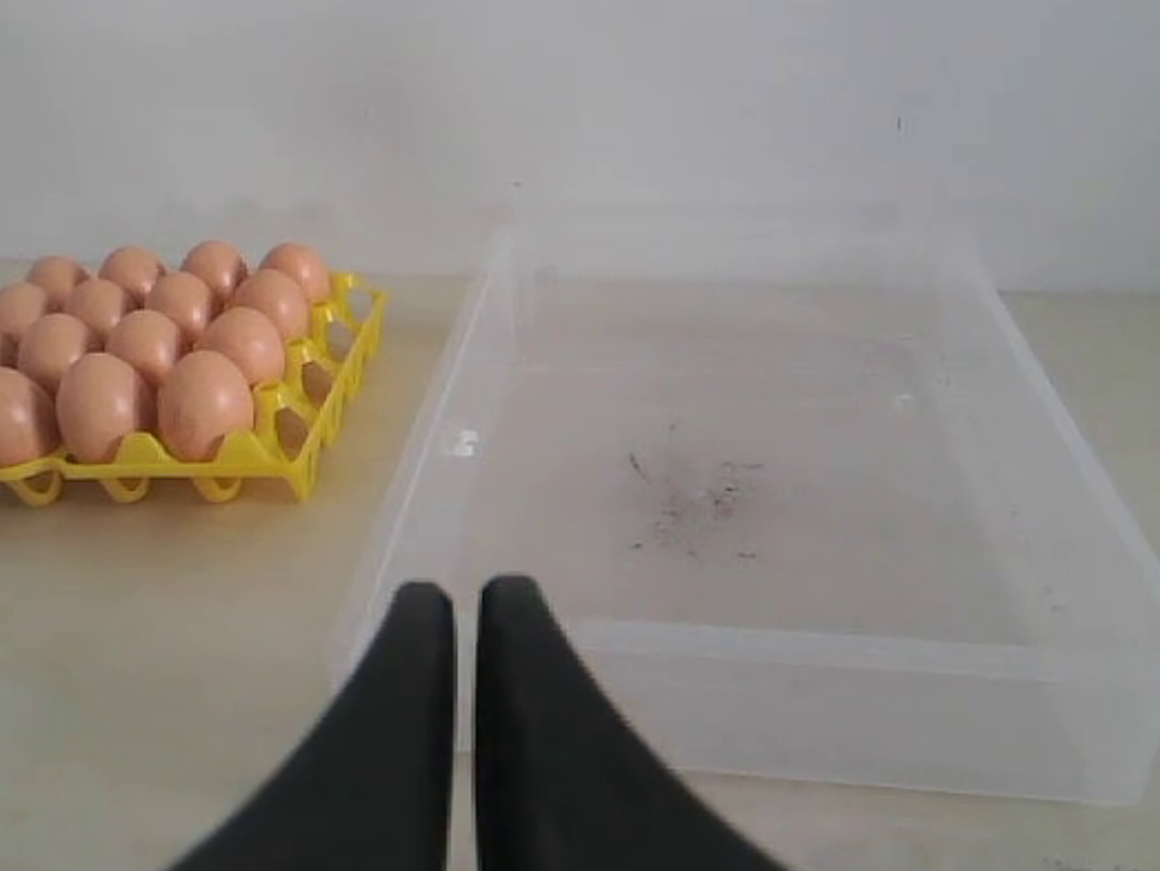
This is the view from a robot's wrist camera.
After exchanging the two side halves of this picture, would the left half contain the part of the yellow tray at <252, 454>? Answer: no
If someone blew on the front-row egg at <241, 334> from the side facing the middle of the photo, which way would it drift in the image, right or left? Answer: left
